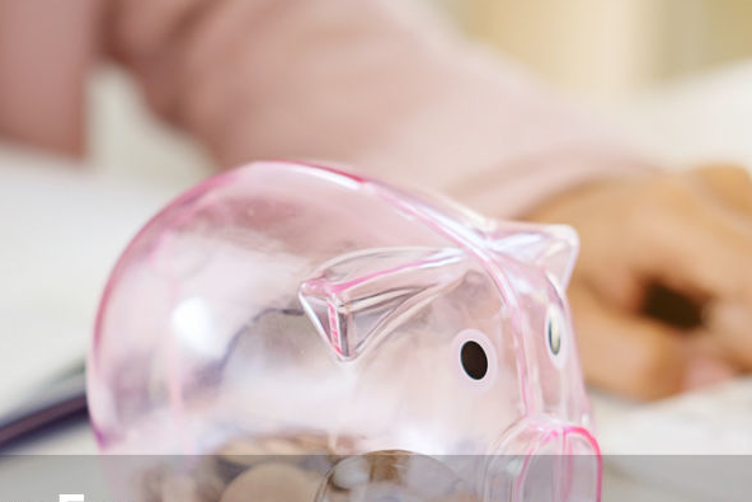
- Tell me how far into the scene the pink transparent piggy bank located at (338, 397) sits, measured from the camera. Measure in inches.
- About 14.5 inches from the camera.
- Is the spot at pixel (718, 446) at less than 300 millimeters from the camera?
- No
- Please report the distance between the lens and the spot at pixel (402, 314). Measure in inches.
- Roughly 14.0 inches.
